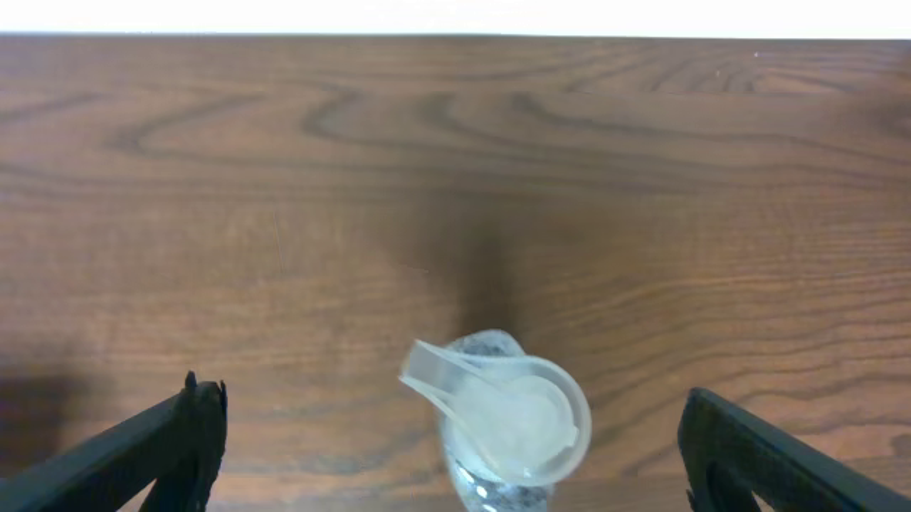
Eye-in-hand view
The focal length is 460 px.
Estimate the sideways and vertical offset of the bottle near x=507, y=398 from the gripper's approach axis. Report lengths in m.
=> 0.016 right, 0.020 down
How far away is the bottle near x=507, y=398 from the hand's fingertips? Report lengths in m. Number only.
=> 0.039
